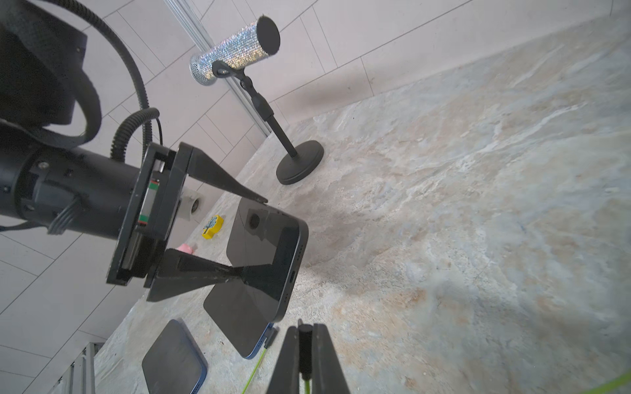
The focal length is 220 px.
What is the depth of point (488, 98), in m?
0.30
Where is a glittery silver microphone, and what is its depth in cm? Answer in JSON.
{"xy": [255, 43], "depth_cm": 29.4}
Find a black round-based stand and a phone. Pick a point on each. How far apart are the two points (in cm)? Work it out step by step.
Black round-based stand: at (294, 167), depth: about 45.3 cm
Phone: at (174, 361), depth: about 31.5 cm
Offset in the image plane: about 32.7 cm
Depth offset = 45.3 - 31.5 = 13.8 cm
Distance = sqrt(offset in the image plane^2 + depth offset^2) = sqrt(32.7^2 + 13.8^2) = 35.5 cm
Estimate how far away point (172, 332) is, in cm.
35.8
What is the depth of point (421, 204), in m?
0.26
